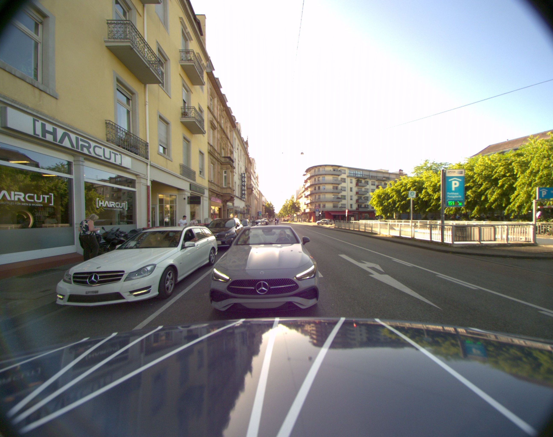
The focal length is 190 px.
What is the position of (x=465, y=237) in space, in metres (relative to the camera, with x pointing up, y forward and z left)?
(-0.83, 9.54, -9.25)

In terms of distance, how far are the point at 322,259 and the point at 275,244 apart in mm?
3074

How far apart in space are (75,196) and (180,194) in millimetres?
7774

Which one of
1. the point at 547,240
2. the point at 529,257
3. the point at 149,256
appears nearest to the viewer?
the point at 149,256

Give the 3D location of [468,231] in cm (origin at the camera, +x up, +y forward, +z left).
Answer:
(-55, 956, -938)

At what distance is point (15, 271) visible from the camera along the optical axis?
5038 millimetres

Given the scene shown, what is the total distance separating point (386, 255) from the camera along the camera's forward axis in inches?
334

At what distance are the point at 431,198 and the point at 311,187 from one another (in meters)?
42.4

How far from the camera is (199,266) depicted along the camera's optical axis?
18.5 feet

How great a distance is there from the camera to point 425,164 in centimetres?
4141

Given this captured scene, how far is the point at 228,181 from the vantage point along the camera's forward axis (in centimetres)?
2375

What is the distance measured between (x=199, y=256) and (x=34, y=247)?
474 centimetres

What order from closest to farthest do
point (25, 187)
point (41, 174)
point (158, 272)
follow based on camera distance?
1. point (158, 272)
2. point (41, 174)
3. point (25, 187)

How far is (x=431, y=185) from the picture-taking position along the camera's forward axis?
2410cm

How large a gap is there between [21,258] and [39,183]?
24.0 feet

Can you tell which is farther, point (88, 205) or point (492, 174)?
point (88, 205)

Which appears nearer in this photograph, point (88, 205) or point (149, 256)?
point (149, 256)

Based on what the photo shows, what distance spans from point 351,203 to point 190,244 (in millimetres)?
65519

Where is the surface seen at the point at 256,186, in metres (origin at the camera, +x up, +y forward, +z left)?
(12.10, 68.20, 7.27)

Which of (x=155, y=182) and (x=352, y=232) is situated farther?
(x=352, y=232)

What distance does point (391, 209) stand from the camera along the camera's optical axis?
30910mm

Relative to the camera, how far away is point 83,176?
23.0ft

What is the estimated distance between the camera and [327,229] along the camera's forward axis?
28.8 meters
